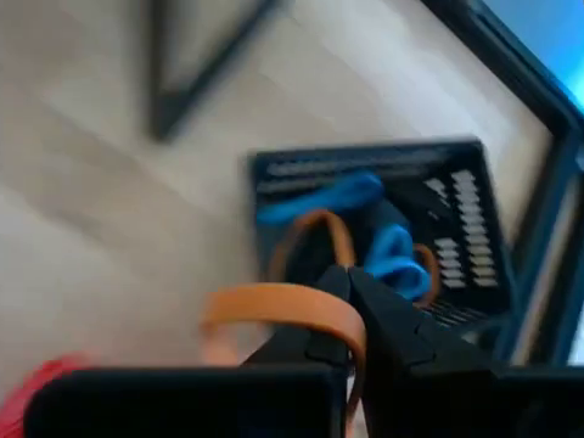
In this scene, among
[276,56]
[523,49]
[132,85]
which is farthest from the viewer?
[523,49]

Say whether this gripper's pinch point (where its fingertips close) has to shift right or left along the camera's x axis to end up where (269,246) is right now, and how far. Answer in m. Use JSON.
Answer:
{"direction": "left", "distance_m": 0.030}

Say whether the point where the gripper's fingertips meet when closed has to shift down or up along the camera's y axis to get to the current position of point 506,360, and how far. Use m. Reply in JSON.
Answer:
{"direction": "down", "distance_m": 0.083}

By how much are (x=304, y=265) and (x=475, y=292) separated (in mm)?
116

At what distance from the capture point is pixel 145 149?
0.731ft

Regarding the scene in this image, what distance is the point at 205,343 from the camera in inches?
8.61

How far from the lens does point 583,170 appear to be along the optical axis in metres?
0.34

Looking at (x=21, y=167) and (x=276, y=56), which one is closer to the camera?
(x=21, y=167)

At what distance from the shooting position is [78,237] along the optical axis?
0.20 metres

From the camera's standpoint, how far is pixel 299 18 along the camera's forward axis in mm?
271

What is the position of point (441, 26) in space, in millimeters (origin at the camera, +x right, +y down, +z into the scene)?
(124, -160, 320)

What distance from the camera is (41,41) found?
0.695 ft

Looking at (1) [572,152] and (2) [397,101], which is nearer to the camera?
(2) [397,101]

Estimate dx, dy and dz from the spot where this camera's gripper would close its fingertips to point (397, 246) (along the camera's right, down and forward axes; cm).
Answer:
(4.4, -0.2, 11.5)

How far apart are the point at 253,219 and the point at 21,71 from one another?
0.14m

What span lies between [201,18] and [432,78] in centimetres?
17.9

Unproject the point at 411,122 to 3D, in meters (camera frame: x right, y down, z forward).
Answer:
(0.091, -0.073, 0.294)

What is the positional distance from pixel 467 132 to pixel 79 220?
283 mm

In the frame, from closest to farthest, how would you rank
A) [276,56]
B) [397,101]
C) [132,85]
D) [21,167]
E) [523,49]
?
1. [21,167]
2. [132,85]
3. [276,56]
4. [397,101]
5. [523,49]

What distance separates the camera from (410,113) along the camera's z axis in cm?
29.5

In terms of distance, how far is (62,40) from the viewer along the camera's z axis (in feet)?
0.71

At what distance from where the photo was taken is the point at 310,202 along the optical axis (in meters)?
0.24

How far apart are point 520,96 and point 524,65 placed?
2.7 centimetres

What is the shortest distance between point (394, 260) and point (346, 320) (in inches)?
6.07

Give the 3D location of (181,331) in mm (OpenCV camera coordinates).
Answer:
(-59, 61, 216)

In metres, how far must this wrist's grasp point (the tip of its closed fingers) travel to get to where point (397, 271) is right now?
0.12
